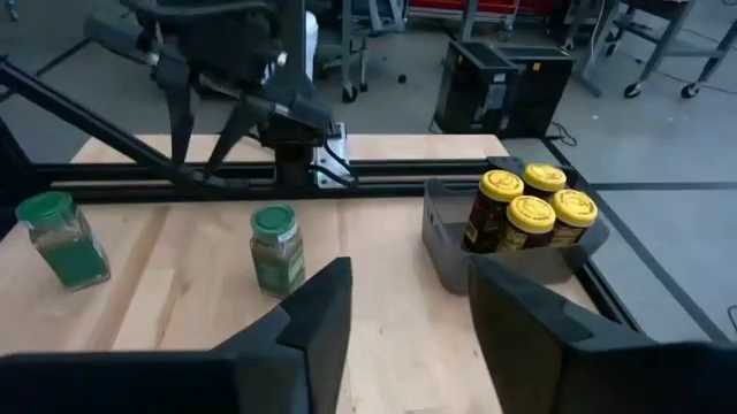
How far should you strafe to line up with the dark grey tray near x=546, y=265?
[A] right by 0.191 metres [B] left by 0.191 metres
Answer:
A
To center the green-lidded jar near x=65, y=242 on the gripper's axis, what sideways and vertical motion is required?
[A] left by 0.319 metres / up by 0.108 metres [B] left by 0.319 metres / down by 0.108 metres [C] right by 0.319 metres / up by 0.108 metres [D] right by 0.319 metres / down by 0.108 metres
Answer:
B
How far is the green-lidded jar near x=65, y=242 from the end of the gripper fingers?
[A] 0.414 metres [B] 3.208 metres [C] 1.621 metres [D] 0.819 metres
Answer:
A
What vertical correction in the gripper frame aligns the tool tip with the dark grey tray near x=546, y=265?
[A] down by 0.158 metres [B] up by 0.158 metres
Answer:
A
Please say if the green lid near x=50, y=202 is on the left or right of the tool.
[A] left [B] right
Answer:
A
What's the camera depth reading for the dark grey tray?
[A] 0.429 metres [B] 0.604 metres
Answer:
A
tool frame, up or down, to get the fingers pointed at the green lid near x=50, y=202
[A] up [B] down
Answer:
B
